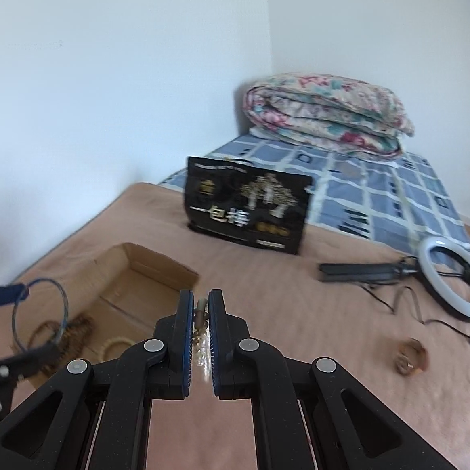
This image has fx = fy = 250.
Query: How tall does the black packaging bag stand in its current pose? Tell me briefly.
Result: Its top is 14 cm up.
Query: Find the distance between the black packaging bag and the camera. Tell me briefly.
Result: Roughly 44 cm.
